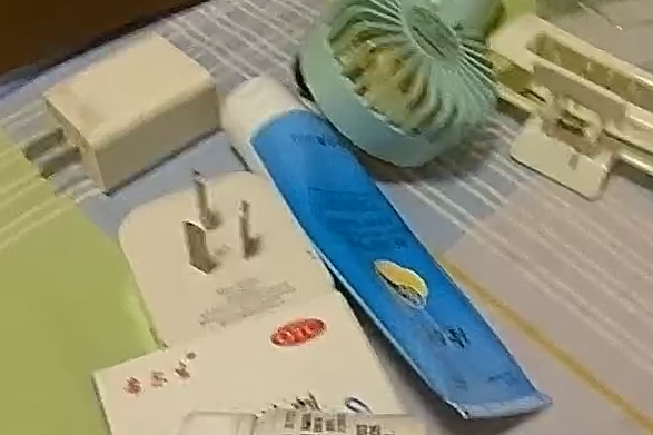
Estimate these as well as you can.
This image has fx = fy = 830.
The white charger gets reached by a sideways scan starting at the image centre if the scan goes which way, left or right?
A: right
B: left
B
Between the white charger and the image centre, which has the larger pixel x-coordinate, the centre or the object?
A: the object
B: the centre
B
